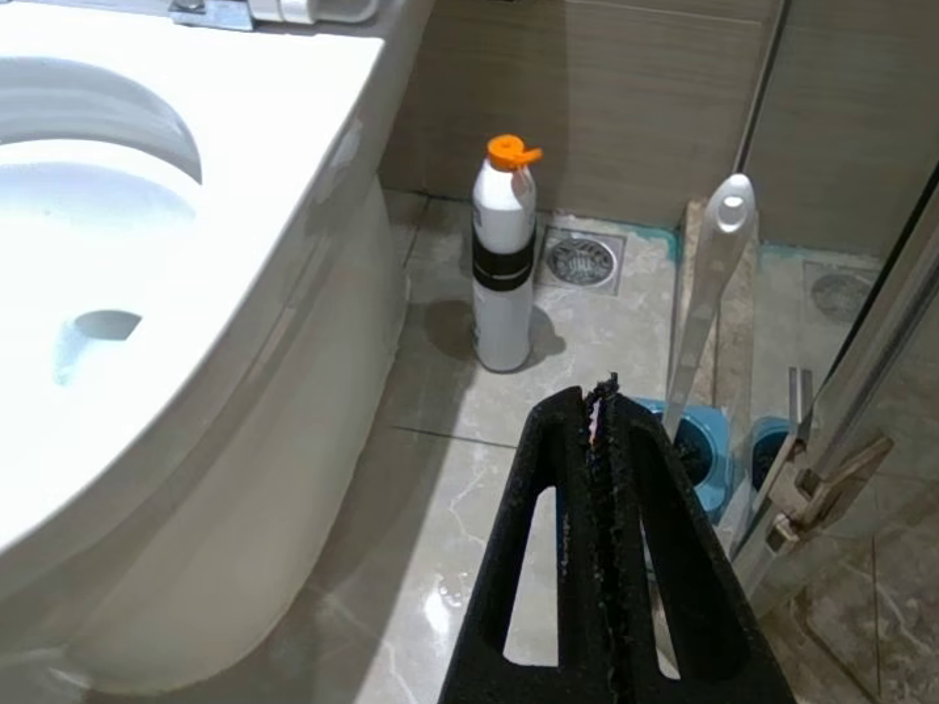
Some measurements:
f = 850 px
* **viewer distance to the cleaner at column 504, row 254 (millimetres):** 789
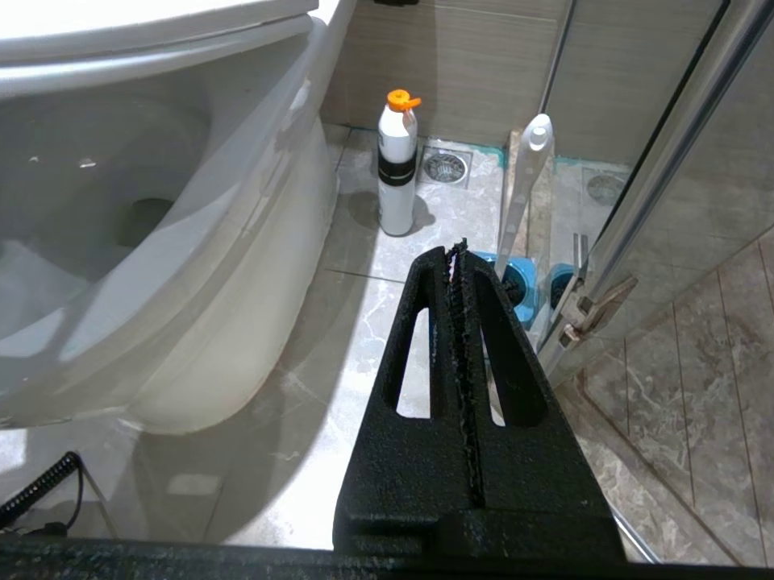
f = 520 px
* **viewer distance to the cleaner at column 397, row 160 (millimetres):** 783
